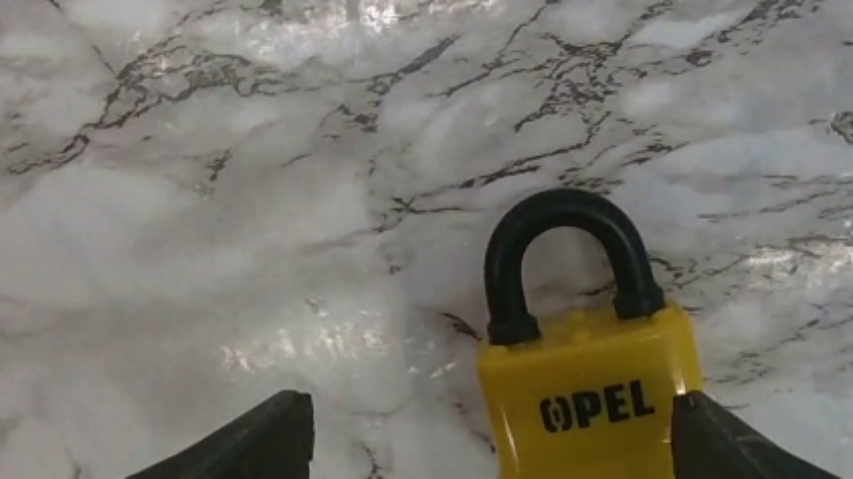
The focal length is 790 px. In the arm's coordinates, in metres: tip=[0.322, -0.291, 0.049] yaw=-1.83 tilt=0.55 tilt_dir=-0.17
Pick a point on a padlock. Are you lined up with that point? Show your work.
Padlock: at (581, 387)
Going straight down, the gripper lands at: (495, 388)
Offset right in the image ≈ 0.017 m
Offset up in the image ≈ 0.001 m
Image right, in the arm's axes = (cos(yaw), sin(yaw)) = (cos(-1.83), sin(-1.83)) = (-0.256, -0.967)
Image up, in the arm's axes = (-sin(yaw), cos(yaw)) = (0.967, -0.256)
Move = offset right * image right + offset up * image up = 0.017 * (-0.256, -0.967) + 0.001 * (0.967, -0.256) = (-0.003, -0.017) m
New position = tip + move = (0.322, -0.291) + (-0.003, -0.017) = (0.319, -0.308) m
Distance to move = sqrt((-0.003)^2 + (-0.017)^2) = 0.017 m
Lined up (within 0.02 m)? 0.017 < 0.02, so yes
